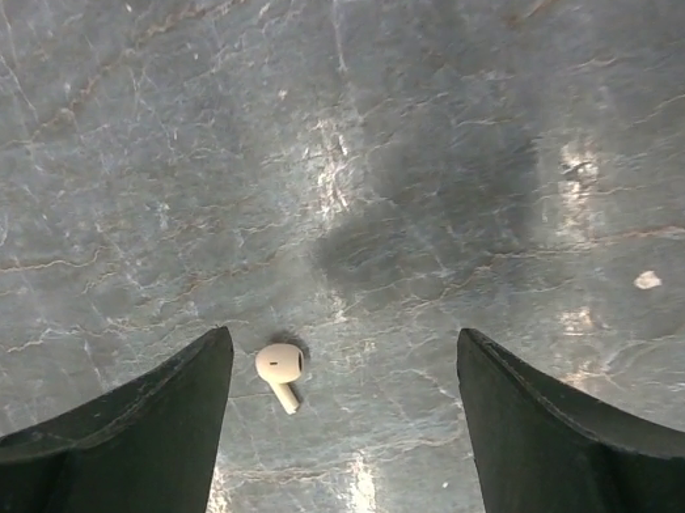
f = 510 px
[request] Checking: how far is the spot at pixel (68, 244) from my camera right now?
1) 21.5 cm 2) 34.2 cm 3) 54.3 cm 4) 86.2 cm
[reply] 1
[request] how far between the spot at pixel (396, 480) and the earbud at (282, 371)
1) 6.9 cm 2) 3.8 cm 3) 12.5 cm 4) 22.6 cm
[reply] 1
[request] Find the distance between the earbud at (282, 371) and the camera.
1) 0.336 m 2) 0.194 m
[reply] 2
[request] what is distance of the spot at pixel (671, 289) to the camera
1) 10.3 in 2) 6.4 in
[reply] 2
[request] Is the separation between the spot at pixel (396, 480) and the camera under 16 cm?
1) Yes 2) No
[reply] 2
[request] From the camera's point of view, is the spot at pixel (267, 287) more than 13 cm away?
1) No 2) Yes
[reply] 2
